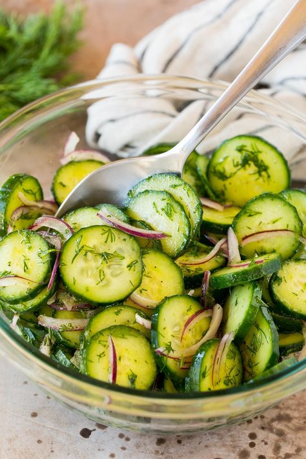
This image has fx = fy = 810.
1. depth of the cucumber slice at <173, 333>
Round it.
15 in, roughly.
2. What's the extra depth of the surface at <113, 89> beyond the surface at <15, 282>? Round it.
Around 5 in deeper.
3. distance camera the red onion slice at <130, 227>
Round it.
Maybe 16 in.
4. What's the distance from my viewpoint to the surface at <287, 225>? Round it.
Looks like 17 in.
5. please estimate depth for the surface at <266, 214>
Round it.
Roughly 17 in.
